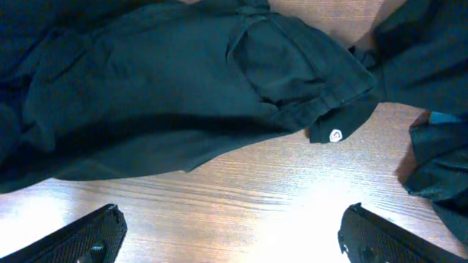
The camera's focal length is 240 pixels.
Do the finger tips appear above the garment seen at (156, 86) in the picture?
No.

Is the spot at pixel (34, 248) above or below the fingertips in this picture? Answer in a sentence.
The spot at pixel (34, 248) appears below the fingertips in the picture.

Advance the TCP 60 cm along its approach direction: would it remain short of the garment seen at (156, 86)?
no

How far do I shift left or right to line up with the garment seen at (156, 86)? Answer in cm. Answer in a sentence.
I need to move sideways to line up with the garment seen at (156, 86), and the move is 11 cm left.

